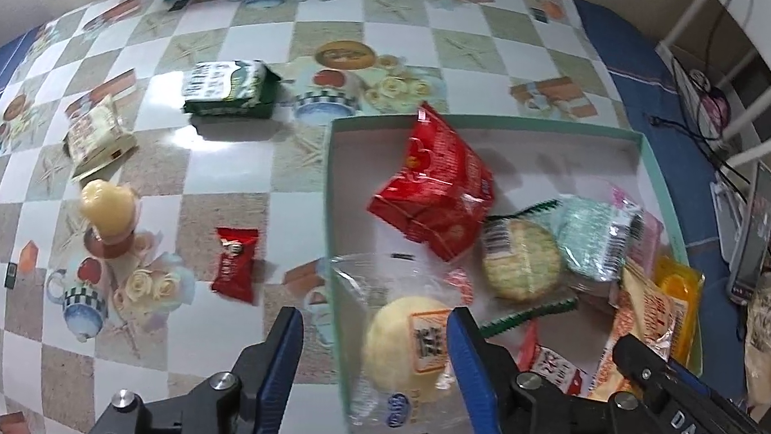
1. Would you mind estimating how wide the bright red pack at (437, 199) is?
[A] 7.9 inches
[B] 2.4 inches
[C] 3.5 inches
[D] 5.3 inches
[B]
